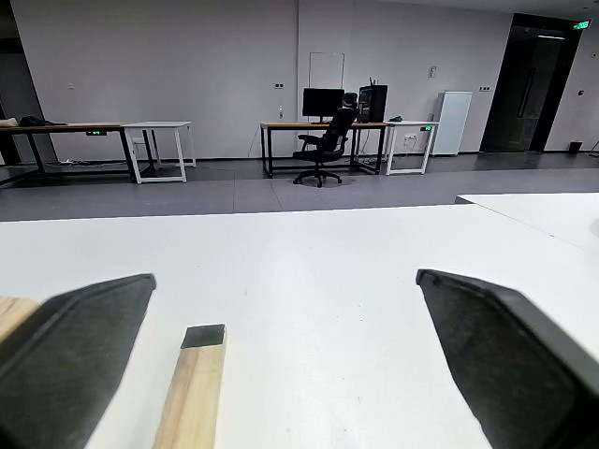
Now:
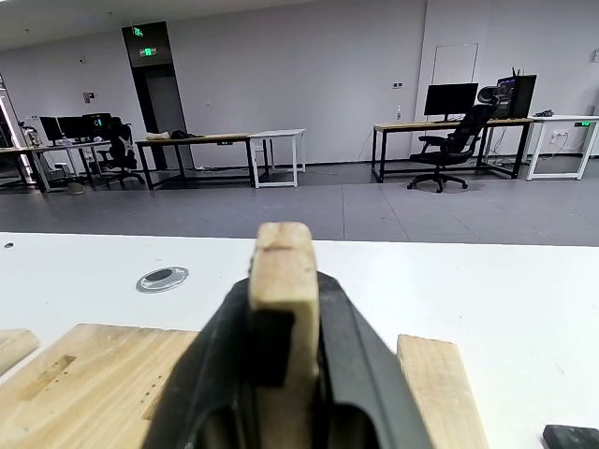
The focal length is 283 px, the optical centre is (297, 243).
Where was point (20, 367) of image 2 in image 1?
out of view
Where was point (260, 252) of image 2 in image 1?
moved
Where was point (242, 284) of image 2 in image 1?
on the gripper
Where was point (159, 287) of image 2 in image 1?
out of view
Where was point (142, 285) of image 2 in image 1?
out of view
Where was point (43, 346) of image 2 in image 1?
out of view
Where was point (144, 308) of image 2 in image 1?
out of view
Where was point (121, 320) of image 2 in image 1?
out of view
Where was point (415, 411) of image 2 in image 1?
on the gripper
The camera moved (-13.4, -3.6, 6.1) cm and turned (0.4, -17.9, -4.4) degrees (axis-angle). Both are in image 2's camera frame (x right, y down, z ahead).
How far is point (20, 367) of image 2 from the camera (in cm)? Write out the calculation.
Same point in image 1: out of view, so can't triangulate
Depth by eye: about 19.1 cm
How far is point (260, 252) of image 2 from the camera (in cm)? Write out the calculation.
Same point in image 1: it moved, so can't triangulate
Depth by eye: about 7.2 cm
